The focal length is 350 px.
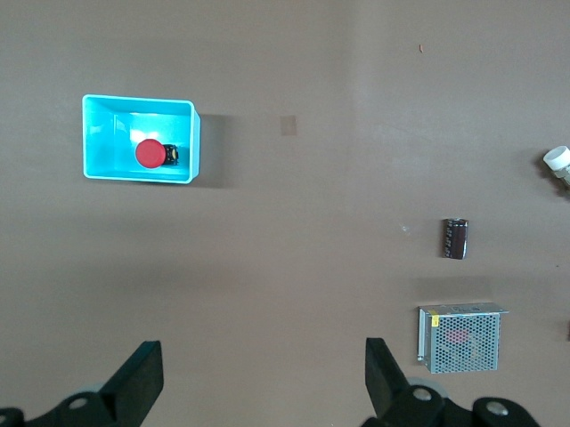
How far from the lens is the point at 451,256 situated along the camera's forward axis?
1.762 feet

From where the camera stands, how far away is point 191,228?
0.540 metres

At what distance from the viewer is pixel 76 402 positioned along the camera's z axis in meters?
0.102

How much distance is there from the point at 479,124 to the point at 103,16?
58.5cm

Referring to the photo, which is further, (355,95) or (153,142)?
(355,95)

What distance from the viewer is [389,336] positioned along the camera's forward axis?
0.576 metres

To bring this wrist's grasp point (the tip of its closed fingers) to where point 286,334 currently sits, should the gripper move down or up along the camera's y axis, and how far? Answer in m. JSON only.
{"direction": "down", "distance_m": 0.130}

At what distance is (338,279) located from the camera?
0.559 meters

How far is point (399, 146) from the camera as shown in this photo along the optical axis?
0.535 m

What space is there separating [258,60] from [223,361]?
1.580 feet

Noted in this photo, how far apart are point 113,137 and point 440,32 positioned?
51.5 centimetres

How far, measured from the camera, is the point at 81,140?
51.6 cm

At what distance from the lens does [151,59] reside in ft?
1.655

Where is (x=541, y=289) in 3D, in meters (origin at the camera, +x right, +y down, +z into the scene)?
(0.427, 0.121, 0.574)

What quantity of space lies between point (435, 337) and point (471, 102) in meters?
0.370

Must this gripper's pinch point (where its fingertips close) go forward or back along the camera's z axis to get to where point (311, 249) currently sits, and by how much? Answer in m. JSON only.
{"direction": "forward", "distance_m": 0.387}

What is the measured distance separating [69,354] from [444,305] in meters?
0.622

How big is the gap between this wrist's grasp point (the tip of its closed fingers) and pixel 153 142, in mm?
363

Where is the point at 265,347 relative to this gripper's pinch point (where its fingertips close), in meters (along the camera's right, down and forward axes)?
(-0.026, 0.153, 0.406)

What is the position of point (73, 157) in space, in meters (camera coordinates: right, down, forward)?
(-0.325, -0.090, 0.519)

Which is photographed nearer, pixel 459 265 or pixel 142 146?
pixel 142 146

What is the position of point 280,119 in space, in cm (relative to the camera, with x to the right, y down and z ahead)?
(-1.0, -14.8, 52.3)

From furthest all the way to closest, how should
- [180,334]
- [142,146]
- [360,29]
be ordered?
[180,334]
[360,29]
[142,146]

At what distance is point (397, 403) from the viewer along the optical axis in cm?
10.3

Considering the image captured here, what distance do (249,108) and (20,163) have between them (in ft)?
1.170

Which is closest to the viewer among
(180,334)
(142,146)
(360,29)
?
(142,146)

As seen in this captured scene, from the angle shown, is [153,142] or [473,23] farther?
[473,23]
